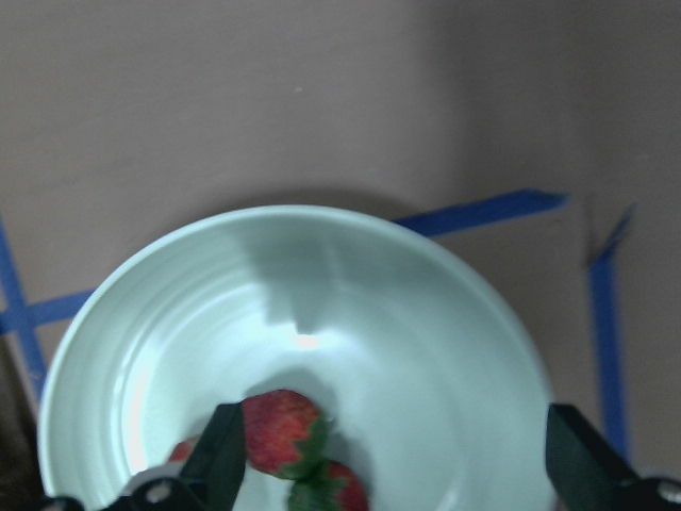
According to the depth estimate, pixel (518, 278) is 0.194 meters from the camera.
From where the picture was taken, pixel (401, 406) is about 0.203 meters away.
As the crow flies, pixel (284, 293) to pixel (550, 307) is 0.106 meters.
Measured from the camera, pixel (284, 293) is 0.199 meters away.
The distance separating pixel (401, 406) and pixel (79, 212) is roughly 0.154 meters.
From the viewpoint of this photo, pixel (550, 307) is 0.196 meters away.
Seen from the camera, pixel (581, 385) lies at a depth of 0.201 meters.
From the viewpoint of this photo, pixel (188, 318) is 0.202 meters away.
